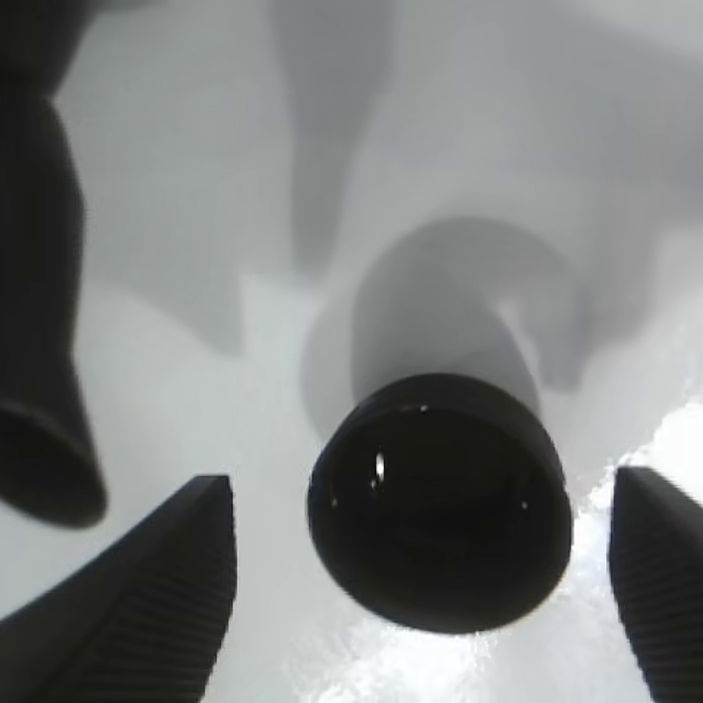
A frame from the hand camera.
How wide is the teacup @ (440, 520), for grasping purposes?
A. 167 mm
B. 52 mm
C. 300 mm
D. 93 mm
B

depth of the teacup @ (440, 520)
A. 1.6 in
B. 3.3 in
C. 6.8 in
C

